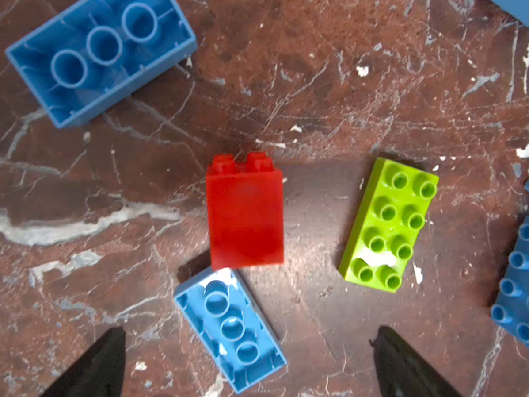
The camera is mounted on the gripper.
[request] If the image is rotated 180 degrees, which side of the green lego at pixel (389, 224) does the blue lego at pixel (230, 334) end up on: left or right?
[reply] right
[request] After a quarter turn clockwise, is the worktop at pixel (331, 49) above or below the red lego at pixel (245, 215)?
[reply] below
[request] After the wrist spins the camera half a turn around its viewing axis, where would the worktop at pixel (331, 49) be relative to the red lego at pixel (245, 215): left or right?
[reply] left
[request] Scanning the photo bottom row first and moving up, which gets encountered earlier, the worktop at pixel (331, 49) or the red lego at pixel (245, 215)?
[reply] the red lego
